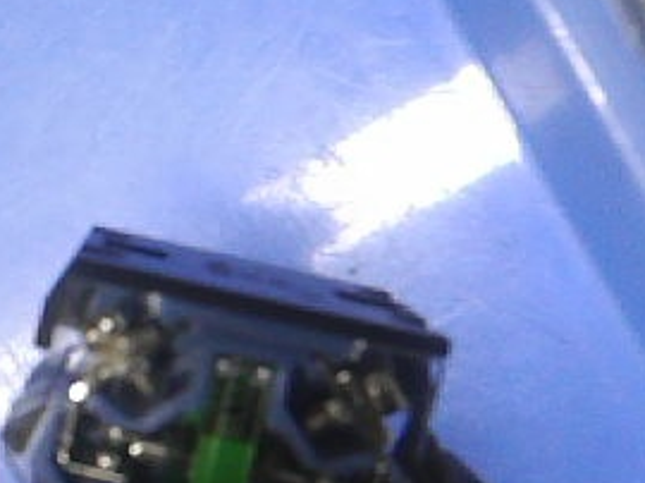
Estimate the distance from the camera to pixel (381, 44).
28.4 cm.

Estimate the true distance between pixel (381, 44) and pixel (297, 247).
5.2 cm.

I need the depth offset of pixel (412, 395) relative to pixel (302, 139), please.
-17.6 cm.

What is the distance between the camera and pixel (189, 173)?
28.3 cm.

